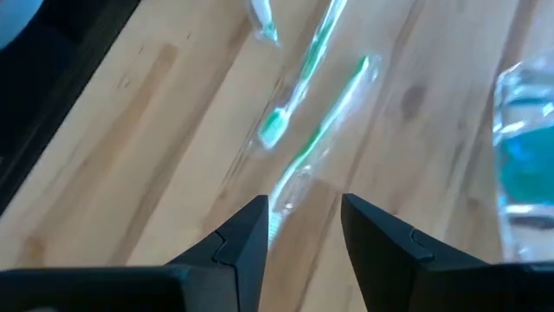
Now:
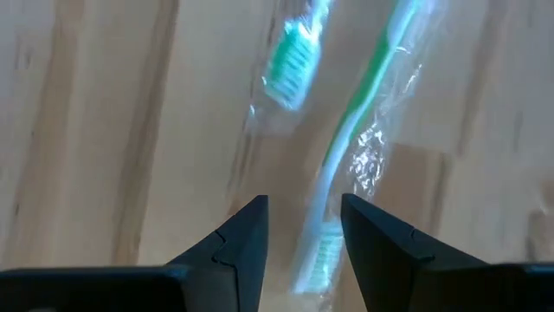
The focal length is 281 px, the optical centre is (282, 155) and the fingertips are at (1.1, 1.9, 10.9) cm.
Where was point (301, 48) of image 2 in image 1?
[280, 120]
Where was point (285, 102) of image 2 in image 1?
[266, 143]
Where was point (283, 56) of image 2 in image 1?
[271, 122]
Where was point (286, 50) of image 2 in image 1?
[272, 120]
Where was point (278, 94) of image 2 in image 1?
[264, 138]
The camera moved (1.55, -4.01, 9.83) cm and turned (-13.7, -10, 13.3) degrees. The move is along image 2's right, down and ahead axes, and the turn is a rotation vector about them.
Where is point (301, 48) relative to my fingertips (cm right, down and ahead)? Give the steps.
Same point in image 1: (280, 120)
Lens distortion: small, but the point shifts too little to triangulate reliably
Depth ≈ 10.2 cm
Right of the camera = (x − centre x) × depth / focal length = (301 − 282) × 10.2 / 281 = 0.7 cm
Down from the camera = (y − centre y) × depth / focal length = (48 − 155) × 10.2 / 281 = -3.9 cm
From the fingertips = (right, down, depth) − fingertips = (0.7, -3.9, 10.2) − (1.1, 1.9, 10.9) = (-0.4, -5.8, -0.7) cm
Between the fingers? no
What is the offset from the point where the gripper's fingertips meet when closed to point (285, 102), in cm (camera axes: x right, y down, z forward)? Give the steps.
Same point in image 1: (266, 143)
Lens distortion: small
Corrected for the turn = (266, 143) rotated by (13.7, 10, -13.3) degrees = (305, 72)
Disparity in y = 72 − 102 = -30 px
Pixels from centre = 72 − 155 = -83 px
Depth = (focal length × move down − pixels from centre × move ahead) / disparity = (281 × (-4.01) − (-83) × 9.83) / (-30) = (-1126.81 − (-815.89)) / (-30) = -310.92 / (-30) = 10.4 cm
Right of the camera = (x − centre x) × depth / focal length = (285 − 282) × 10.4 / 281 = 0.1 cm
Down from the camera = (y − centre y) × depth / focal length = (102 − 155) × 10.4 / 281 = -2.0 cm
From the fingertips = (right, down, depth) − fingertips = (0.1, -2.0, 10.4) − (1.1, 1.9, 10.9) = (-1.0, -3.9, -0.5) cm
Between the fingers? no
